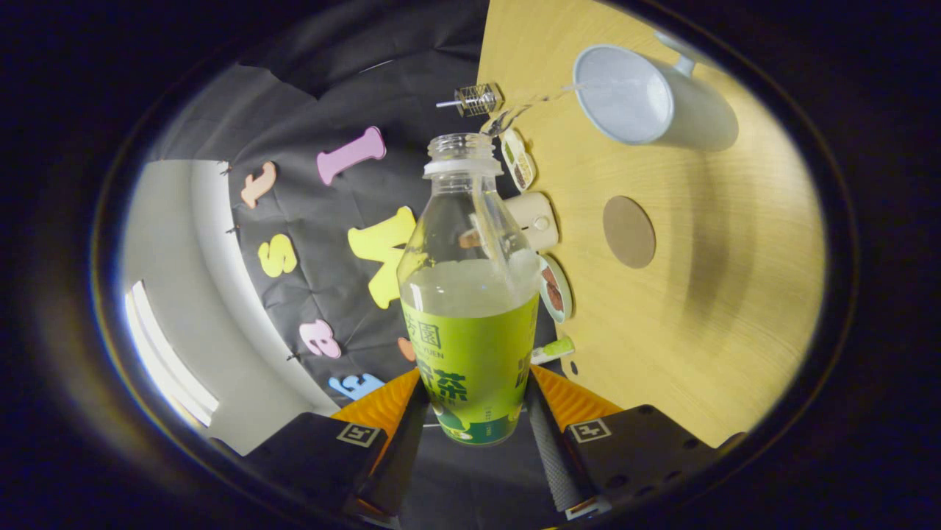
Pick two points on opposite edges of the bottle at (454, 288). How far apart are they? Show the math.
Real span ~ 5.2 cm
Edge pixels: (399, 286), (537, 292)
Span in the image = sqrt((537 - 399)**2 + (292 - 286)**2) = 138 px
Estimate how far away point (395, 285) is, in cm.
84.9
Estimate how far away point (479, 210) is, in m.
0.09
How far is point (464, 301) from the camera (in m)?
0.08
